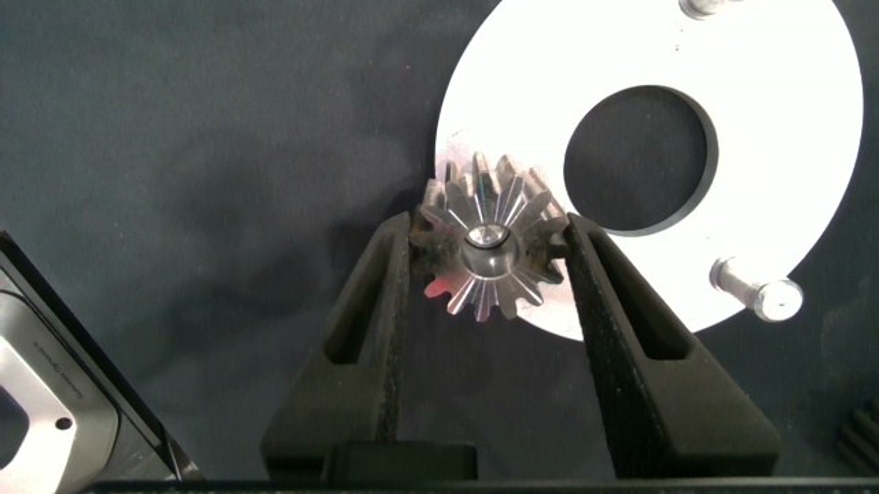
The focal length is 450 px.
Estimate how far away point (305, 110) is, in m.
0.155
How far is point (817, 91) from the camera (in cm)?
13.8
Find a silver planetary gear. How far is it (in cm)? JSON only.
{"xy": [492, 218], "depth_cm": 11.3}
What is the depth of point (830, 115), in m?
0.140
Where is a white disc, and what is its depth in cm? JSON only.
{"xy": [758, 62], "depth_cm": 13.6}
